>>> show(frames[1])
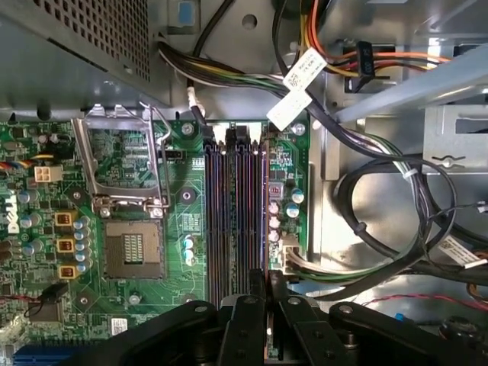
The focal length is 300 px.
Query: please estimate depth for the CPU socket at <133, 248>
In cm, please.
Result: 20.7 centimetres
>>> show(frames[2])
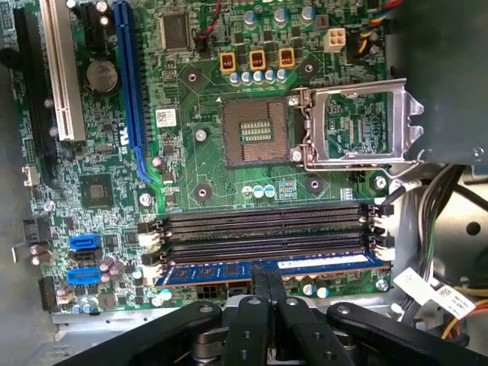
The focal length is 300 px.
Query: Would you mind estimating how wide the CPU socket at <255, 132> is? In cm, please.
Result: 4.0 centimetres
